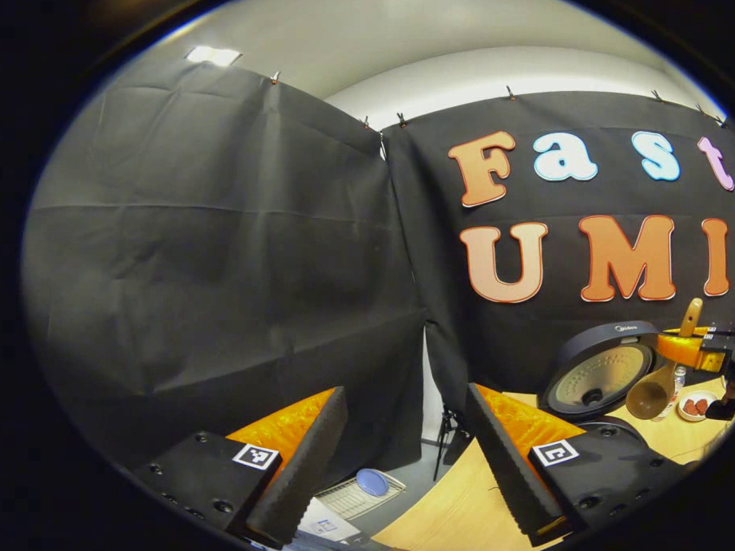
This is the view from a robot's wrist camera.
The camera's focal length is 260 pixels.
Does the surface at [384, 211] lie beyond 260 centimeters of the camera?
no
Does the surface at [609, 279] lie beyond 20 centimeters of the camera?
yes
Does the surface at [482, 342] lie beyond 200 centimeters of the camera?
no
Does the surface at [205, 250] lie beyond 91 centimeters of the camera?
no
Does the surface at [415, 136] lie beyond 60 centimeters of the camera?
yes
